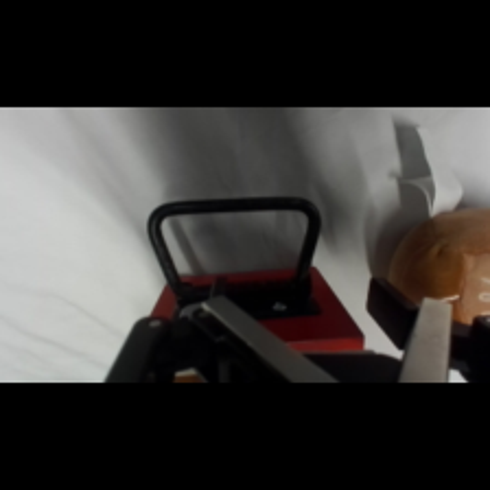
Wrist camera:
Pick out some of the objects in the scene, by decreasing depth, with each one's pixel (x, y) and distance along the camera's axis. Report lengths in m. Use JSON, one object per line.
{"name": "white paper piece", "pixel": [440, 189], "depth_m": 0.174}
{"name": "red box with black handle", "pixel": [300, 307], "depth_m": 0.160}

